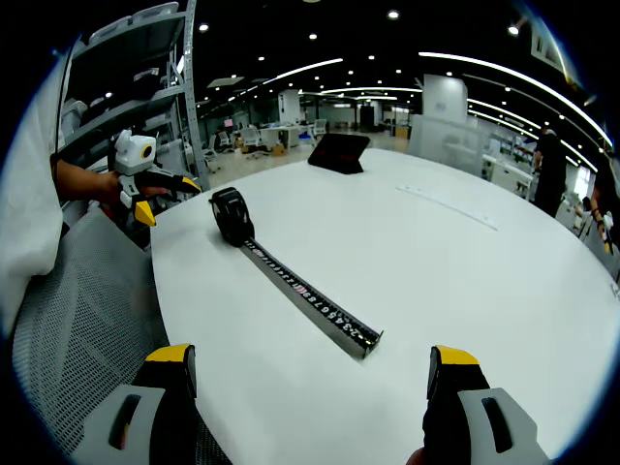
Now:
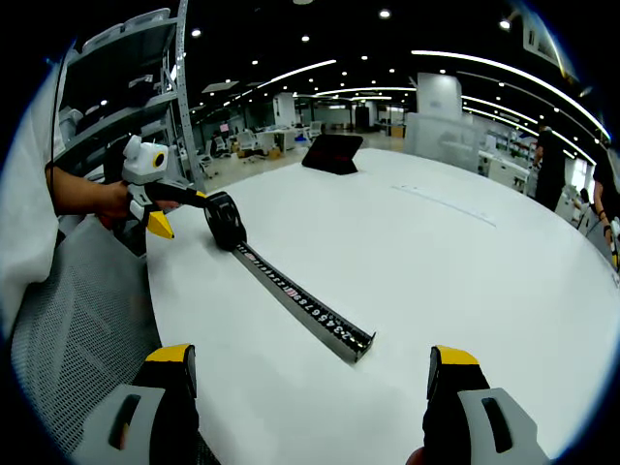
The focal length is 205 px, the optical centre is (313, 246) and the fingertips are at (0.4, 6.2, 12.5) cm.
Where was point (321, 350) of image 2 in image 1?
[328, 347]
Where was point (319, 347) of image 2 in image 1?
[326, 344]
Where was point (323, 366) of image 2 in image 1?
[327, 364]
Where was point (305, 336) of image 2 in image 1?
[313, 333]
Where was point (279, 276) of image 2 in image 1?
[288, 273]
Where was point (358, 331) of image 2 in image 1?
[366, 329]
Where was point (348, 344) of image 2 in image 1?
[356, 341]
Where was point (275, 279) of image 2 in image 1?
[284, 276]
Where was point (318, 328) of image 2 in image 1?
[327, 325]
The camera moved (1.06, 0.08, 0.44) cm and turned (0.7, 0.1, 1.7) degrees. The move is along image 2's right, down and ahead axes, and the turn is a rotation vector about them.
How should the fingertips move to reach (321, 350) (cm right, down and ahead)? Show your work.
Same point in image 1: (328, 347)
Lens distortion: too large to triangulate
Estimated depth ≈ 17.3 cm
Right of the camera ≈ 0.7 cm
Down from the camera ≈ 9.6 cm
From the fingertips = (right, down, depth) - fingertips = (0.7, 9.6, 17.3) - (0.4, 6.2, 12.5) = (0.3, 3.4, 4.8) cm
Between the fingers? no
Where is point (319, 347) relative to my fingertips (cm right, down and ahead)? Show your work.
Same point in image 1: (326, 344)
Lens distortion: too large to triangulate
Estimated depth ≈ 17.5 cm
Right of the camera ≈ 0.6 cm
Down from the camera ≈ 9.4 cm
From the fingertips = (right, down, depth) - fingertips = (0.6, 9.4, 17.5) - (0.4, 6.2, 12.5) = (0.2, 3.2, 5.0) cm
Between the fingers? no
